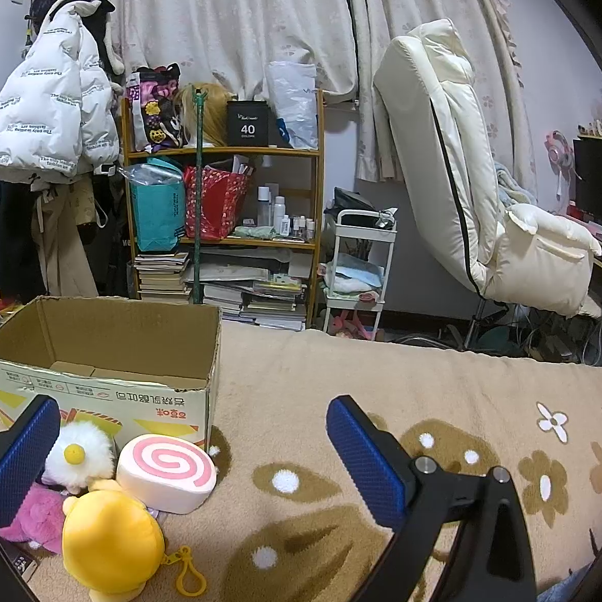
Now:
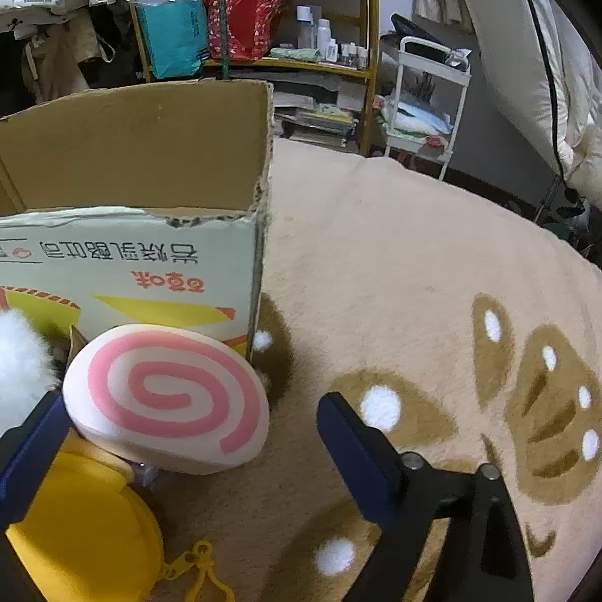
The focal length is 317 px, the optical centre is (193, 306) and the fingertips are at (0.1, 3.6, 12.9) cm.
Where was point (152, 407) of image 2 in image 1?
[163, 466]
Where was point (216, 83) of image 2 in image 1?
[192, 303]
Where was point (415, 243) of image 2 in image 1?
[318, 390]
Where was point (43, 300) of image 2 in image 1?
[102, 419]
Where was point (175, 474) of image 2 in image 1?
[167, 515]
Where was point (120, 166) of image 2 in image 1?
[130, 347]
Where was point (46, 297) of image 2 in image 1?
[104, 418]
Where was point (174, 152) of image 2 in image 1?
[164, 343]
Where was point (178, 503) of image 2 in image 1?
[170, 529]
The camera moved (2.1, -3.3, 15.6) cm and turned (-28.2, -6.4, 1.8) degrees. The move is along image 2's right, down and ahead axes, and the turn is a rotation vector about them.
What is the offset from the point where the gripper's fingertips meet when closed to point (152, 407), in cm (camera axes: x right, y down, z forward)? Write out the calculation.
Match in image 1: (163, 466)
Lens distortion: too large to triangulate
Depth by eye: about 10.9 cm
Right of the camera: about -1.5 cm
Down from the camera: about 3.6 cm
Offset = (right, down, depth) - fingertips = (-1.5, 3.6, 10.9) - (0.1, 3.6, 12.9) = (-1.6, 0.0, -2.0) cm
Between the fingers? yes
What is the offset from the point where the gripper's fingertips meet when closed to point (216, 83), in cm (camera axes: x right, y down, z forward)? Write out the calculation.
Match in image 1: (192, 303)
Lens distortion: too large to triangulate
Depth by eye: about 16.4 cm
Right of the camera: about 1.4 cm
Down from the camera: about -14.1 cm
Offset = (right, down, depth) - fingertips = (1.4, -14.1, 16.4) - (0.1, 3.6, 12.9) = (1.3, -17.7, 3.5) cm
Between the fingers? no
